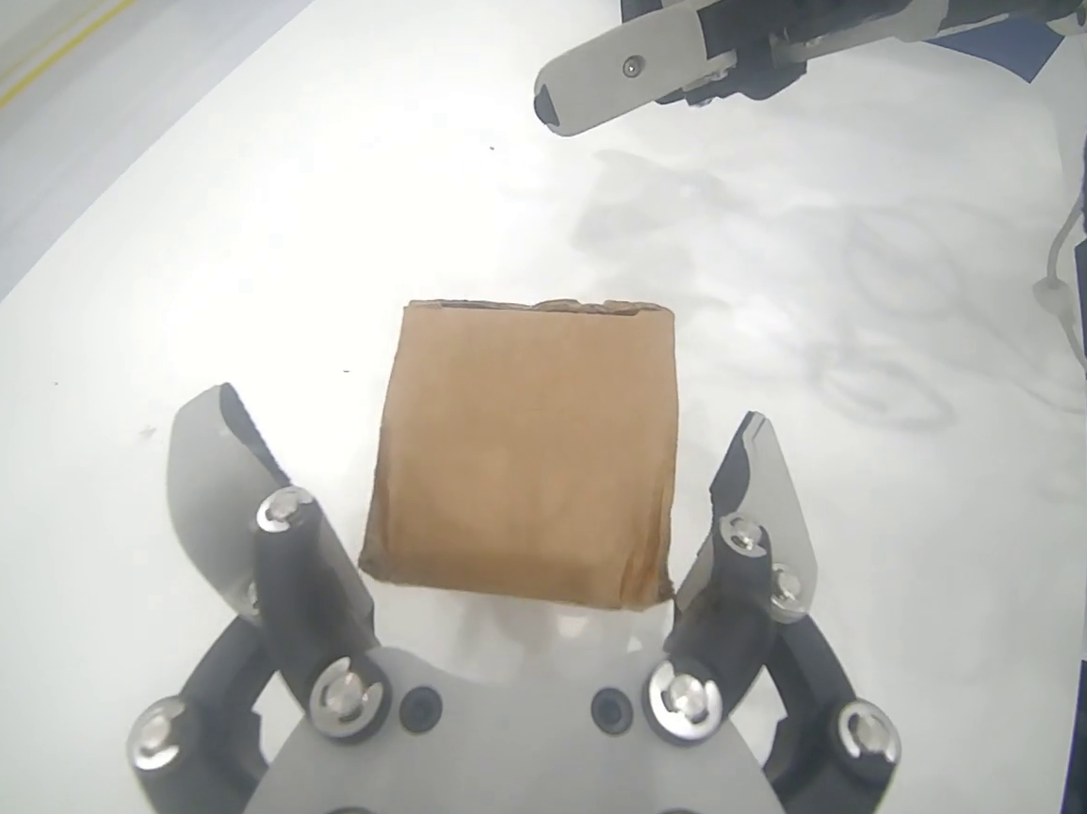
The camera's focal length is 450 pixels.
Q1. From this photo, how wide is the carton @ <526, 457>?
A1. 79 millimetres

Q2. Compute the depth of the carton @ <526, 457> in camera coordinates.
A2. 118 millimetres

